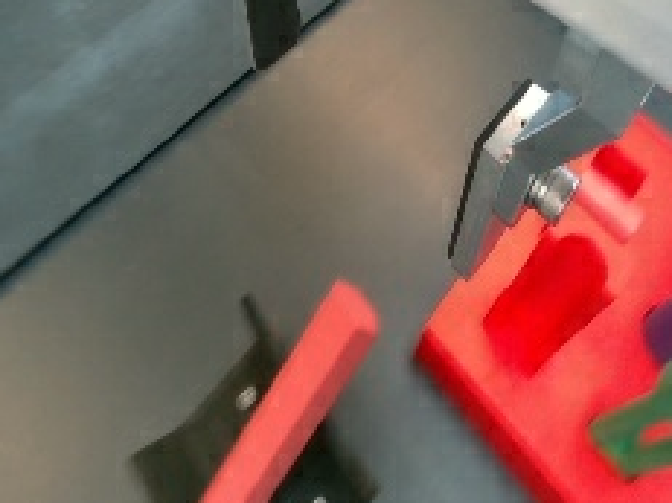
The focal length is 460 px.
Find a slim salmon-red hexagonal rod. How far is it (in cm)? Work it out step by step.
Location: (341, 330)
Edges: (258, 410), (307, 441)
Size in pixels = sqrt((307 - 258)**2 + (441 - 410)**2) = 58 px
Actual size ~ 3.1 cm
Depth = focal length * actual size / size in pixels = 460 * 3.1 / 58 = 24.6 cm
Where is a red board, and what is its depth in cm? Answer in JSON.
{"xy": [528, 353], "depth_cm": 28.7}
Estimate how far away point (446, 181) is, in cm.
40.4
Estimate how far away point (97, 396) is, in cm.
33.6
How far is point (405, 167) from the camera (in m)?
0.409
